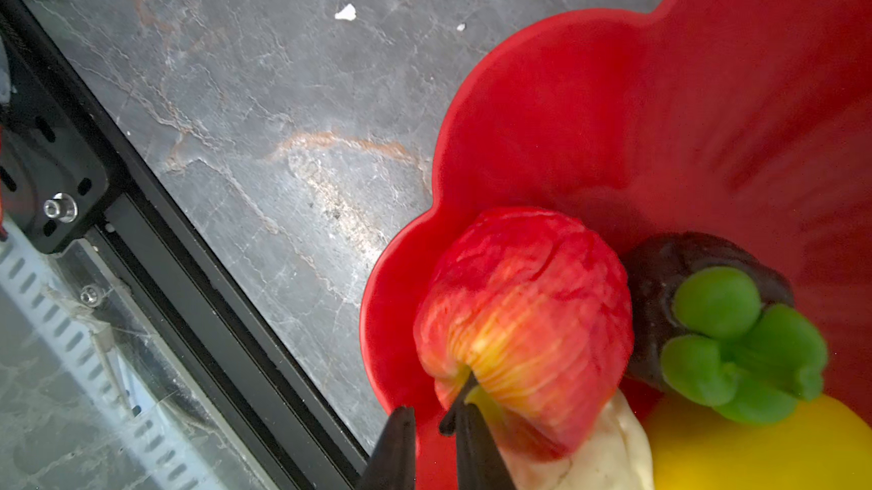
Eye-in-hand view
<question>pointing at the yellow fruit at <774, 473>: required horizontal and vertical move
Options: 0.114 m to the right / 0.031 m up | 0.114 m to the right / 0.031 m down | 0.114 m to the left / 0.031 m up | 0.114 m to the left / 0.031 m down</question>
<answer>0.114 m to the right / 0.031 m down</answer>
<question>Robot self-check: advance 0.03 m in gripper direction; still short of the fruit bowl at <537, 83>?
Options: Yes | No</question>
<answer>Yes</answer>
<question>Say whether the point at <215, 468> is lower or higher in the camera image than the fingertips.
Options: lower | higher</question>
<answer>lower</answer>
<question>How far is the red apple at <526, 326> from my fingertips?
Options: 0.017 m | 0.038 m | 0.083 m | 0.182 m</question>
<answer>0.038 m</answer>
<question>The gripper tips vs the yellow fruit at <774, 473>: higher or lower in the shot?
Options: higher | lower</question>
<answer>higher</answer>
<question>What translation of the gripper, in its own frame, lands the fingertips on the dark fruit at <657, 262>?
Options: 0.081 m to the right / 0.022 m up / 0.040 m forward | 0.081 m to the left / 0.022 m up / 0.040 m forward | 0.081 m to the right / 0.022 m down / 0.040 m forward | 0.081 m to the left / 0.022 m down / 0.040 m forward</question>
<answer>0.081 m to the right / 0.022 m up / 0.040 m forward</answer>
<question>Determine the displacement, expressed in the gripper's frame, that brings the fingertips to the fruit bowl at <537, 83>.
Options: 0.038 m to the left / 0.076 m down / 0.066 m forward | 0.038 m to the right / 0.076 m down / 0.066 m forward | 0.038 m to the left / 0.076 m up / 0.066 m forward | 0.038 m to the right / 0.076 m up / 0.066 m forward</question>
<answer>0.038 m to the right / 0.076 m up / 0.066 m forward</answer>
